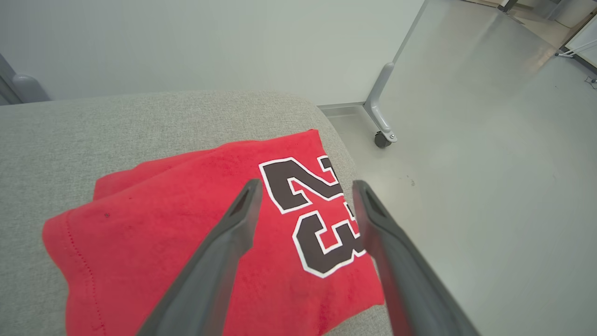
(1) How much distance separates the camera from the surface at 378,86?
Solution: roughly 0.808 meters
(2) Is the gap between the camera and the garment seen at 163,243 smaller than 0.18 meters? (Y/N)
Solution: Y
